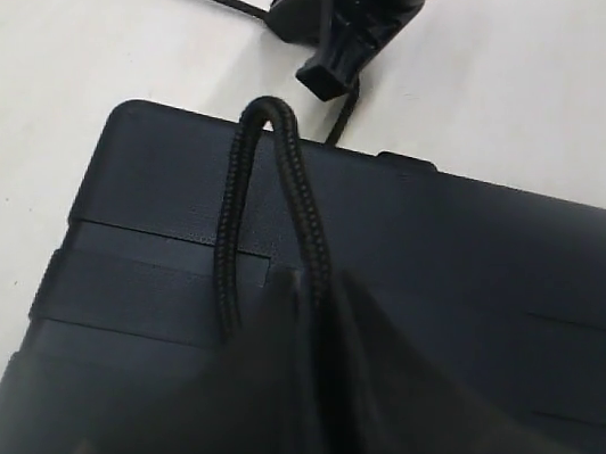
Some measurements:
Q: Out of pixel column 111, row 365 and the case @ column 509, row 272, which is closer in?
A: pixel column 111, row 365
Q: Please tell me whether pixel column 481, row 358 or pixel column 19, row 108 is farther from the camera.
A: pixel column 19, row 108
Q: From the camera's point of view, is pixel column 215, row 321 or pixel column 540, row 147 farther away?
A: pixel column 540, row 147
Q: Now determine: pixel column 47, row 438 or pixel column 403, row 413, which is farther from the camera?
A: pixel column 47, row 438
